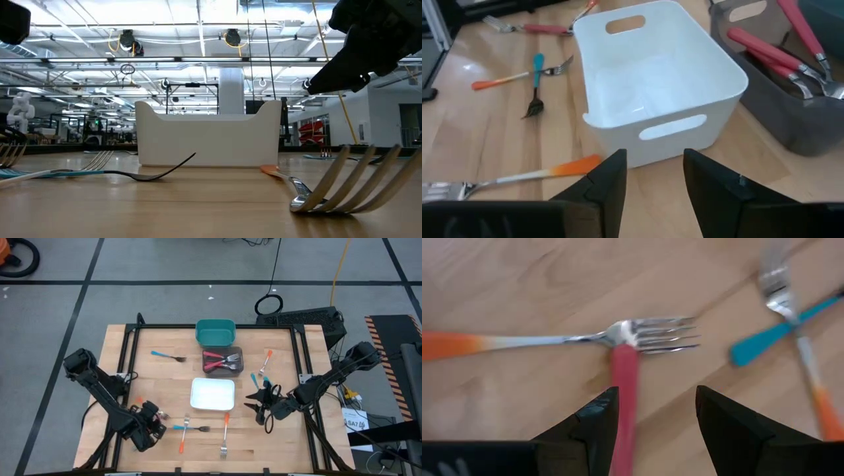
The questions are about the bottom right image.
Q1. Where is the blue-handled fork at (771, 337) vertically relative to where my hand is pointing, in the wrist camera image? No need to be exact. Use a full sentence.
A1. To line the gripper up with the blue-handled fork at (771, 337) in its own frame, it must move 1 cm up.

Q2. Is the red-handled fork at (623, 380) less than 10 cm away from the gripper tips or not?
A2. Yes.

Q3. how much do i slide the jaws over and up or down so they're lined up on the orange-handled fork at (521, 342)
No need to be exact. Use a full sentence.
A3. Centering the claw on the orange-handled fork at (521, 342) means moving it 9 cm to the left and 1 cm up.

Q4. does the gripper need to shift left to line up with the blue-handled fork at (771, 337)
A4. No.

Q5. How far away from the viewer does the blue-handled fork at (771, 337) sit? No need to be exact. Use a full sentence.
A5. The blue-handled fork at (771, 337) appears at a camera distance of 18 cm.

Q6. How much does the wrist need to advance for the fingertips to be even with the orange-handled fork at (521, 342)? No need to be exact. Use a full sentence.
A6. In the pointing direction, the distance still to close between the jaws and the orange-handled fork at (521, 342) is 5 cm.

